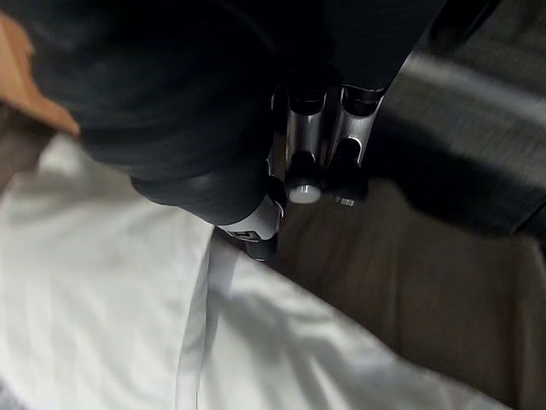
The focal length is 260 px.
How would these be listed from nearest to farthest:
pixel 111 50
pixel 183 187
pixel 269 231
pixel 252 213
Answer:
pixel 111 50
pixel 183 187
pixel 252 213
pixel 269 231

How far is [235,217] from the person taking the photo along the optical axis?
79 mm

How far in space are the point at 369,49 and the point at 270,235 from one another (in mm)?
77

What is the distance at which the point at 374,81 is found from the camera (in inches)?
3.08

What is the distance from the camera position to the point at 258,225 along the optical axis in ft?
0.328

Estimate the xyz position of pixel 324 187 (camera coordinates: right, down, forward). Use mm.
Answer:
(27, -13, 120)

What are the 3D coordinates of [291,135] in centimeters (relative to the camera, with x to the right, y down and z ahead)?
(1.2, -3.8, 12.3)

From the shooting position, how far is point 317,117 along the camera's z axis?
11.2 cm

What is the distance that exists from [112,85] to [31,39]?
0.71 inches

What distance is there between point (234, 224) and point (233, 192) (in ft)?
0.061

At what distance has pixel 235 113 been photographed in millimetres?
56

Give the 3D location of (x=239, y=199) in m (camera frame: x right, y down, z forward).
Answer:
(-0.007, -0.004, 0.072)

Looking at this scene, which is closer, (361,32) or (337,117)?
(361,32)

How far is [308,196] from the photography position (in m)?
0.119

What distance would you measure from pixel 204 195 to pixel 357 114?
0.075 m

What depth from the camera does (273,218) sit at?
0.356 feet

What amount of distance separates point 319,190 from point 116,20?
0.095 metres

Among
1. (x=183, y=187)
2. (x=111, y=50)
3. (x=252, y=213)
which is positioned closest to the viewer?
(x=111, y=50)

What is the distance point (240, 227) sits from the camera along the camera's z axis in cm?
9.2

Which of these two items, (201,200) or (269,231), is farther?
(269,231)

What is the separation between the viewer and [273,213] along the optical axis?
10.7cm

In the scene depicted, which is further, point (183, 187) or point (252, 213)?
point (252, 213)
